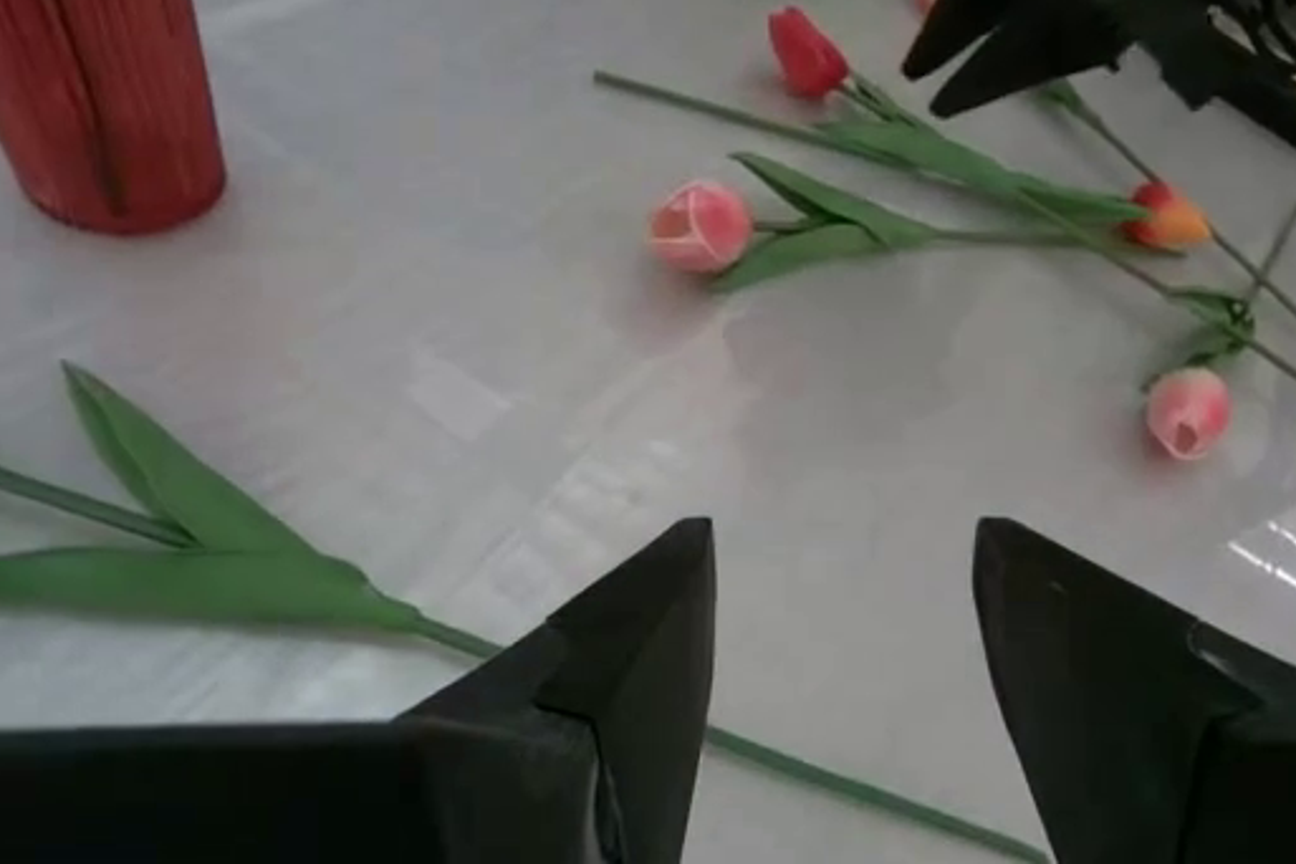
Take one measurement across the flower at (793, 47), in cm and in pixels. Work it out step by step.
Real size ≈ 4.5 cm
Edge pixels: (769, 21), (832, 90)
Size in pixels = √((832 - 769)² + (90 - 21)²) = 93 px
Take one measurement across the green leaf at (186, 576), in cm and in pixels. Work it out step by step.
Real size ≈ 1.6 cm
Edge pixels: (185, 620), (188, 552)
Size in pixels = √((188 - 185)² + (620 - 552)²) = 68 px
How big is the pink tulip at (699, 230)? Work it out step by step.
Real size ≈ 3.5 cm
Edge pixels: (669, 261), (737, 193)
Size in pixels = √((737 - 669)² + (261 - 193)²) = 96 px
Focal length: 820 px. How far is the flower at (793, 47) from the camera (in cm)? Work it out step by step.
Depth = focal length × real size / size in pixels = 820 × 4.5 / 93 = 39.7 cm
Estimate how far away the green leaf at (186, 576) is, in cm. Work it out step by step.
Depth = focal length × real size / size in pixels = 820 × 1.6 / 68 = 19.3 cm
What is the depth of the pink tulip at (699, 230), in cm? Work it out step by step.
Depth = focal length × real size / size in pixels = 820 × 3.5 / 96 = 29.9 cm
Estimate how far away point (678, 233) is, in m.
0.284
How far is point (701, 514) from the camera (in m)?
0.259
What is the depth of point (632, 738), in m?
0.066
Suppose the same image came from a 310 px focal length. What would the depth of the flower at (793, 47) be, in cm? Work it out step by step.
Depth = focal length × real size / size in pixels = 310 × 4.5 / 93 = 15.0 cm
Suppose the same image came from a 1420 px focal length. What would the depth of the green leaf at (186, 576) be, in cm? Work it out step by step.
Depth = focal length × real size / size in pixels = 1420 × 1.6 / 68 = 33.4 cm
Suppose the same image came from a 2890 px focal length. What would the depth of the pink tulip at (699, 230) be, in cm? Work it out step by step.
Depth = focal length × real size / size in pixels = 2890 × 3.5 / 96 = 105.4 cm
